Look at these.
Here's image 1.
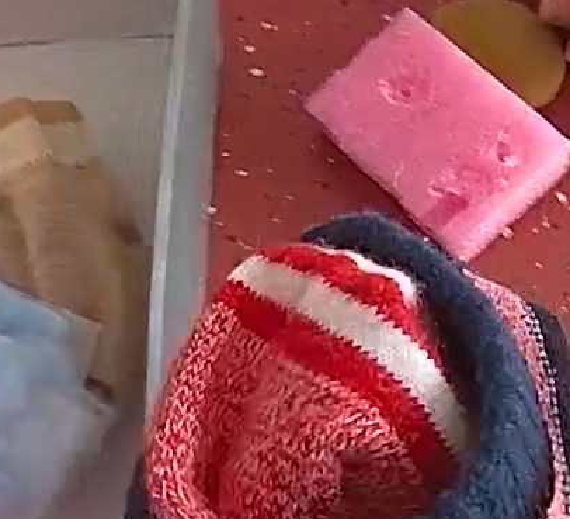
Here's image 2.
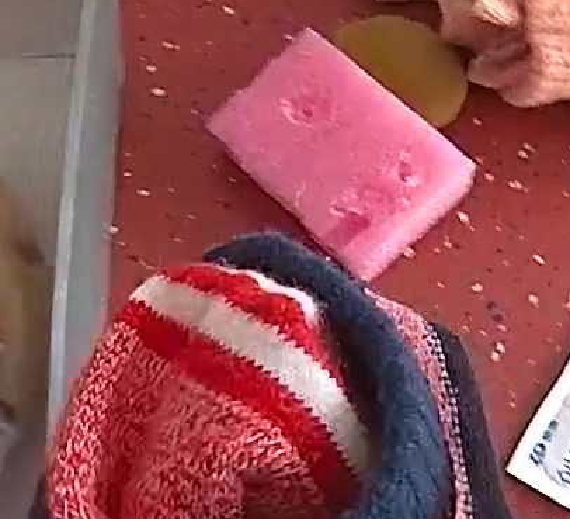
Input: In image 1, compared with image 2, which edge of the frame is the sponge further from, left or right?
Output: left
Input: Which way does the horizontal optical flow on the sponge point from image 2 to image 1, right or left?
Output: right
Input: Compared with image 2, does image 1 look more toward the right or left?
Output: left
